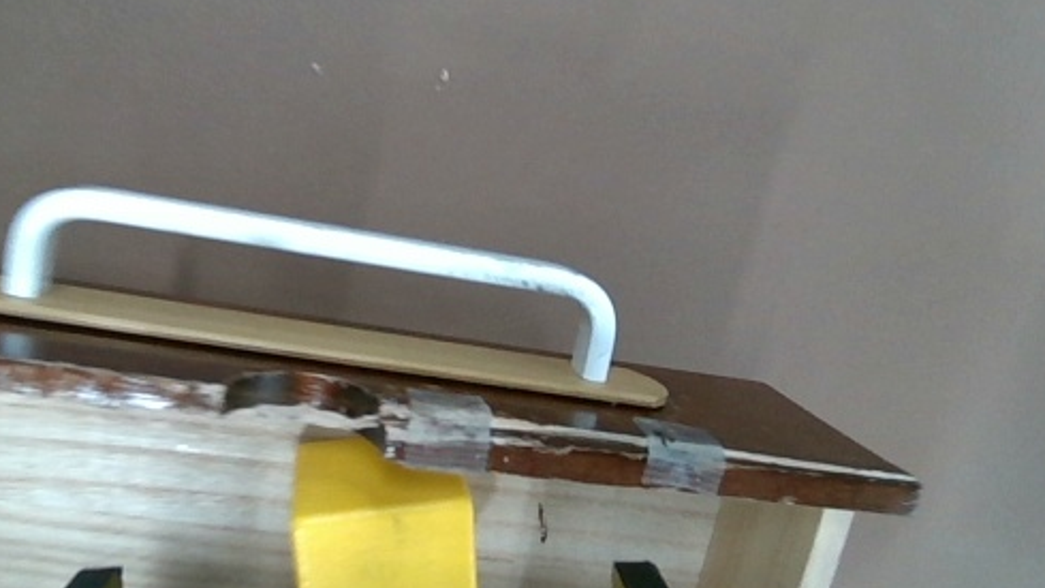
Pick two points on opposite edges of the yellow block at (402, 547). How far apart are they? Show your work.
Actual size ≈ 4.8 cm
Opposite edges: (296, 557), (473, 541)
Size in the image = sqrt((473 - 296)^2 + (557 - 541)^2) = 178 px
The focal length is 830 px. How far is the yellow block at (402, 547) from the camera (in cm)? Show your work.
Distance = focal length * actual size / size in the image = 830 * 4.8 / 178 = 22.4 cm
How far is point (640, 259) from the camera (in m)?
0.387
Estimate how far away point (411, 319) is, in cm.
38.1
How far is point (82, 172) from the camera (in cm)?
34.7
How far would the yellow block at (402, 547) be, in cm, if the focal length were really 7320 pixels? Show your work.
Distance = focal length * actual size / size in the image = 7320 * 4.8 / 178 = 197.4 cm
